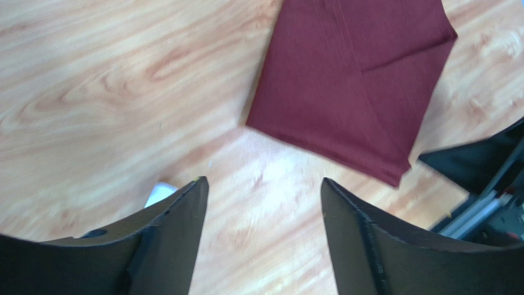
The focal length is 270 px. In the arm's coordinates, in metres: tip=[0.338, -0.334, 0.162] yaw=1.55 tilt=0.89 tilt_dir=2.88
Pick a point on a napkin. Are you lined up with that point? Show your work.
Napkin: at (357, 86)
Where the gripper would land if it went straight down: (225, 164)
Error right in the image ≈ 0.165 m
Error up in the image ≈ 0.098 m
Image right, in the arm's axes = (cos(yaw), sin(yaw)) = (cos(1.55), sin(1.55)) = (0.021, 1.000)
Image up, in the arm's axes = (-sin(yaw), cos(yaw)) = (-1.000, 0.021)
Move = error right * image right + error up * image up = 0.165 * (0.021, 1.000) + 0.098 * (-1.000, 0.021) = (-0.095, 0.167) m
Target = tip + move = (0.338, -0.334) + (-0.095, 0.167) = (0.243, -0.167) m
Length of the move = sqrt((-0.095)^2 + 0.167^2) = 0.192 m
Lined up (within 0.02 m)? 0.192 >= 0.02, so no
